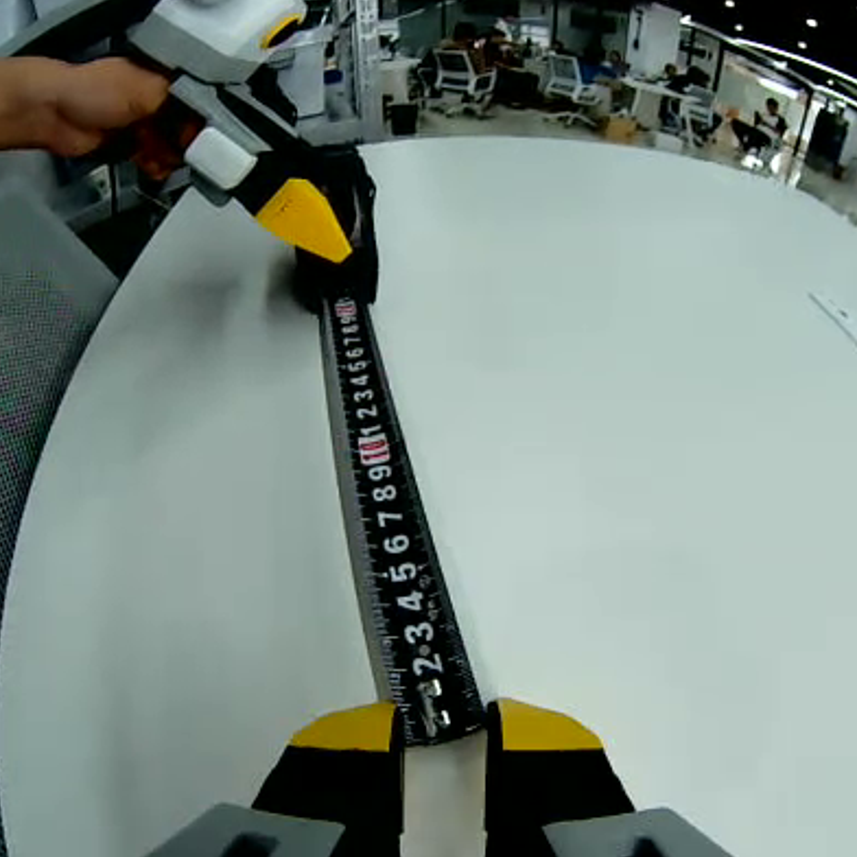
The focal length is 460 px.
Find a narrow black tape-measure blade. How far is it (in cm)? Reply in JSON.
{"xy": [420, 650], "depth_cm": 12.1}
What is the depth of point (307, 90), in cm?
82.3
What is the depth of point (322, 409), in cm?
19.8
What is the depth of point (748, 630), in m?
0.138
